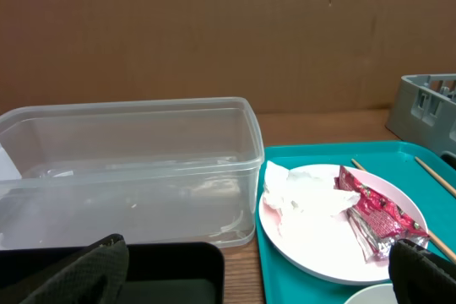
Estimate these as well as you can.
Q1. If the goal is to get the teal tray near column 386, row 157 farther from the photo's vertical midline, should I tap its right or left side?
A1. left

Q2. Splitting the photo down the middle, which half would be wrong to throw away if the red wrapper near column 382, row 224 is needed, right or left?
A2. right

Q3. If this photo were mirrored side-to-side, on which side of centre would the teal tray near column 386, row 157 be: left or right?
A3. left

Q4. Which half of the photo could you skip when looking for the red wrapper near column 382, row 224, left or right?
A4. left

